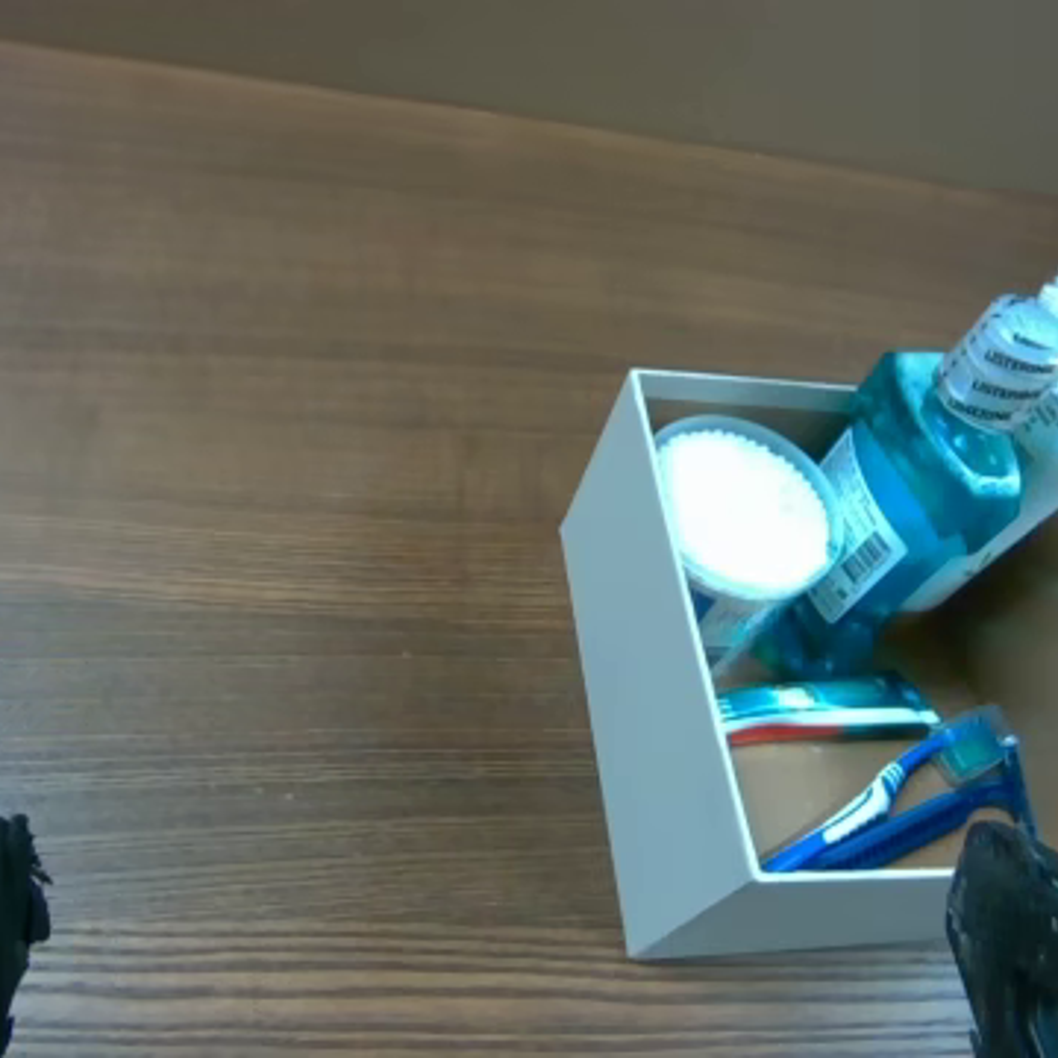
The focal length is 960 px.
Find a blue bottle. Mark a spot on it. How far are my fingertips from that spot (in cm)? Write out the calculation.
Where the fingertips would meet: pixel (485, 870), depth ≈ 9.5 cm
Blue bottle: pixel (924, 459), depth ≈ 31.9 cm
Ahead = object depth - fingertip depth = 31.9 - 9.5 = 22.4 cm
Right of the fingertips ≈ 14.5 cm
Down from the fingertips ≈ -5.8 cm
Straight-line distance = √(ahead² + right² + down²) = √(22.4² + 14.5² + (-5.8)²) = 27.3 cm
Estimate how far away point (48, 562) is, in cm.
36.9
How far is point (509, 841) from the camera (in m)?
0.342
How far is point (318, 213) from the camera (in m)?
0.522
